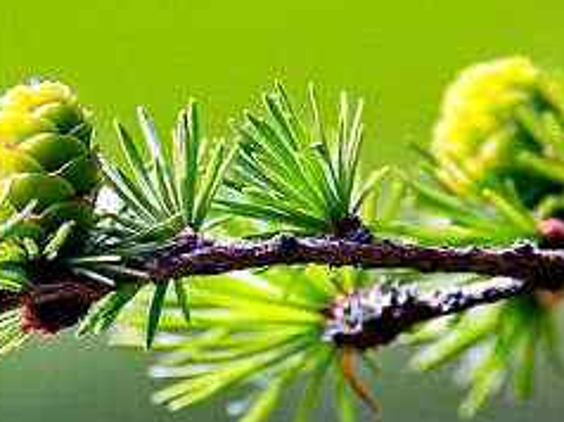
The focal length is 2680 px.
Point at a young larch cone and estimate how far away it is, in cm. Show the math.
Pixel: (41, 157)
Edges: (17, 86), (69, 243)
Size in pixels = √((69 - 17)² + (243 - 86)²) = 165 px
Actual size ≈ 2.3 cm
Depth = focal length · actual size / size in pixels = 2680 · 2.3 / 165 = 37.4 cm
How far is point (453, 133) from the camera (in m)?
0.441
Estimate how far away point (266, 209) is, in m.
0.385
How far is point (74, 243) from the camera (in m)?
0.367
